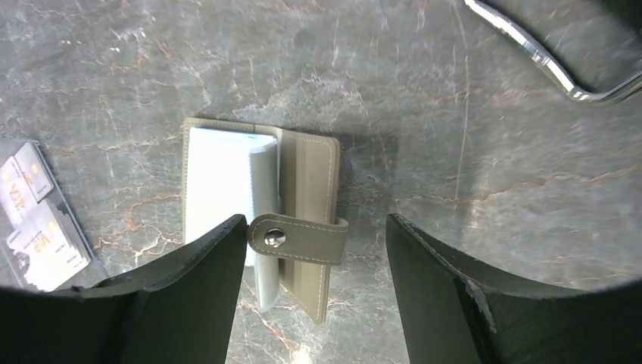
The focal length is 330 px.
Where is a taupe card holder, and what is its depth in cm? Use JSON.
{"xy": [300, 235], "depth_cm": 14.7}
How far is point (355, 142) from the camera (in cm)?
21.4
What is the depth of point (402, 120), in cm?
20.2
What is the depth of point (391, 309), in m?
0.221
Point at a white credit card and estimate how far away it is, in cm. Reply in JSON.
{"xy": [34, 172], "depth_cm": 32.5}
